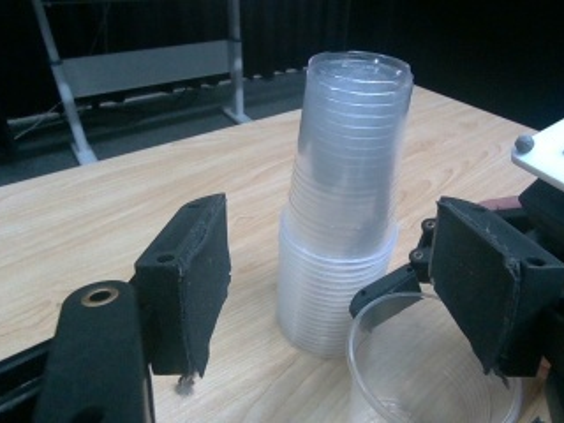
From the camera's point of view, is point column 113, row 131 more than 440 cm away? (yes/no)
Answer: No.
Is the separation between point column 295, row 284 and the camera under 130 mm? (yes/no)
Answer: No.
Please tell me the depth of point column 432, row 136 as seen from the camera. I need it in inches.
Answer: 21.6
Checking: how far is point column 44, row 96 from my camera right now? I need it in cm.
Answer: 189.4
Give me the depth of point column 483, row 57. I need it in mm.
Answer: 1167
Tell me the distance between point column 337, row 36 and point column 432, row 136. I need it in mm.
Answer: 2419
